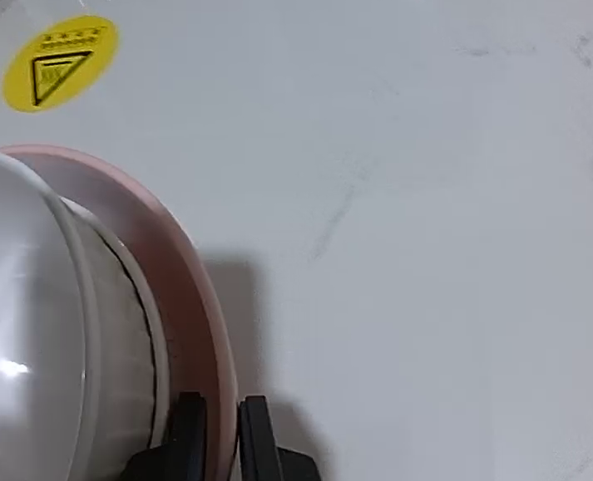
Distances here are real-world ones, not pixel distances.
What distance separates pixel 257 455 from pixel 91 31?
0.352 m

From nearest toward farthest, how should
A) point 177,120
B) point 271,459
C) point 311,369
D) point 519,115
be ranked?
point 271,459
point 311,369
point 519,115
point 177,120

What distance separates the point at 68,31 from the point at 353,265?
28.8cm

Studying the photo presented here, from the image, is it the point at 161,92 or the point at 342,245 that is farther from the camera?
the point at 161,92

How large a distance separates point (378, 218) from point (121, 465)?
0.184 m

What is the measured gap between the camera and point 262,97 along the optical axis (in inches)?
11.38

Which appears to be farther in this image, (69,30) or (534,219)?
(69,30)

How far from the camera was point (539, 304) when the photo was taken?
8.73 inches

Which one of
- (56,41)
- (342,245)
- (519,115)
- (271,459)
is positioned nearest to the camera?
(271,459)

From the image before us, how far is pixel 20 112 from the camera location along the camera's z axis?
1.034ft

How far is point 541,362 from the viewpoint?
8.28 inches

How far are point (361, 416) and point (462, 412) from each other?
0.045m

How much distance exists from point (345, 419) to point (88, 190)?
0.143m

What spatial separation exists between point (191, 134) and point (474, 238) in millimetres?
164

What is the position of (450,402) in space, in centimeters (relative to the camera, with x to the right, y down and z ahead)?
(6.9, 6.9, 20.9)

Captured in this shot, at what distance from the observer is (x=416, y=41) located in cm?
29.6

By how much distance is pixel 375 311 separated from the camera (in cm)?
23.0

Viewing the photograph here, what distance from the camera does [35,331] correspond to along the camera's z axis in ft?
0.470

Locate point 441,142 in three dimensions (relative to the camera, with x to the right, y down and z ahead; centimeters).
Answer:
(7.8, -5.2, 26.3)

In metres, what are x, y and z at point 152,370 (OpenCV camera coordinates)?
(-0.031, 0.029, 0.107)

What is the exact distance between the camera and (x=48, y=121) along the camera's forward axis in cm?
30.6

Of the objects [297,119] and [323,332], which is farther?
[297,119]

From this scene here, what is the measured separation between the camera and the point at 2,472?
12.8 centimetres
